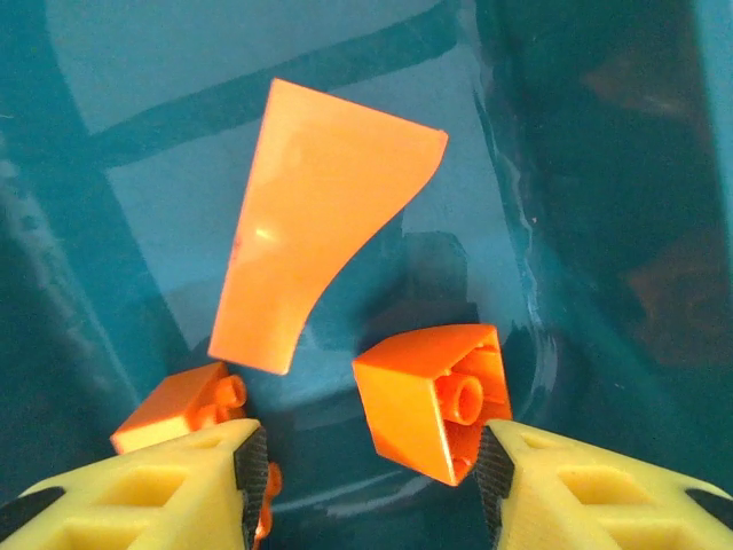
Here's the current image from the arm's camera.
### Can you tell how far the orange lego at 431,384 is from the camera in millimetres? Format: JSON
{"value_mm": 107}

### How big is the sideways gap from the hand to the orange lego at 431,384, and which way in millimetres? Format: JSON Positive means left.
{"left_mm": -14}

